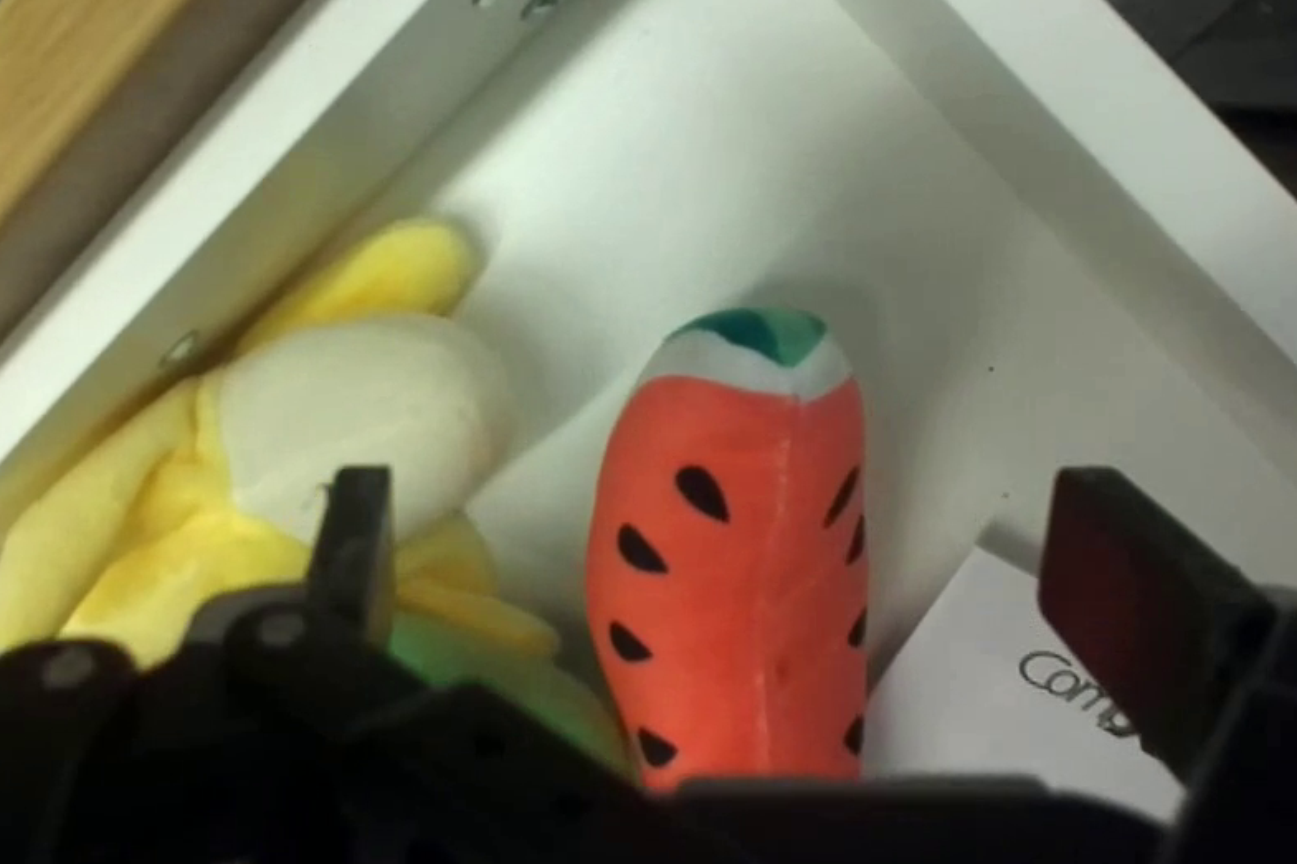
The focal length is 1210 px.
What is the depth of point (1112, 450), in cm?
24.3
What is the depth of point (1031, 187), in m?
0.214
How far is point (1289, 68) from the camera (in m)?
0.566
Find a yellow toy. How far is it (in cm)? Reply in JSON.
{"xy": [185, 550], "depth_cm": 23.6}
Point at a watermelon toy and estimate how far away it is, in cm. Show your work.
Location: (731, 648)
Opposite edges: (587, 551), (866, 544)
Span in the image = √((866 − 587)² + (551 − 544)²) = 279 px
Real span ≈ 5.1 cm
Distance from the camera = focal length × real span ÷ span in the image = 1210 × 5.1 ÷ 279 = 22.1 cm
